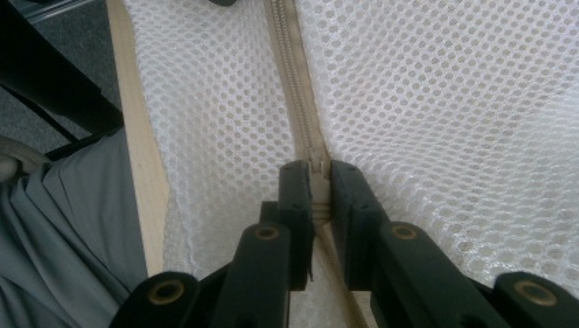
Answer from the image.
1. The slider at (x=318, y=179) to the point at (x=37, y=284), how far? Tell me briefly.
Close to 0.209 m.
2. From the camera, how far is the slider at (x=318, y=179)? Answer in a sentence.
That's 0.095 m.
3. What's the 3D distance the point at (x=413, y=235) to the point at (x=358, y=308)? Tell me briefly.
Roughly 0.039 m.
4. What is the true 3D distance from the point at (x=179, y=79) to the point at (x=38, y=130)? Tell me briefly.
Around 0.980 m.
